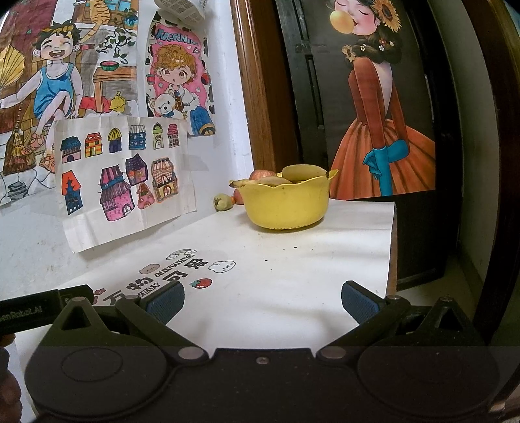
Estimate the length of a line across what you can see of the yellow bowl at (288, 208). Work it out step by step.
Real span ~ 16.5 cm
Edges: (246, 211), (329, 196)
Span in pixels = sqrt((329 - 246)**2 + (211 - 196)**2) = 84 px
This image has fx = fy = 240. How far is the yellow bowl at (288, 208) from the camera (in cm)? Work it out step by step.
Distance from the camera = focal length * real span / span in pixels = 240 * 16.5 / 84 = 47.1 cm
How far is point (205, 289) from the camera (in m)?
0.304
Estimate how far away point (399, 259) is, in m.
1.110
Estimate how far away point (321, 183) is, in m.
0.420
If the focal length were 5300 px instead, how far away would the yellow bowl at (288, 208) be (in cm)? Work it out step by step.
Distance from the camera = focal length * real span / span in pixels = 5300 * 16.5 / 84 = 1041.1 cm
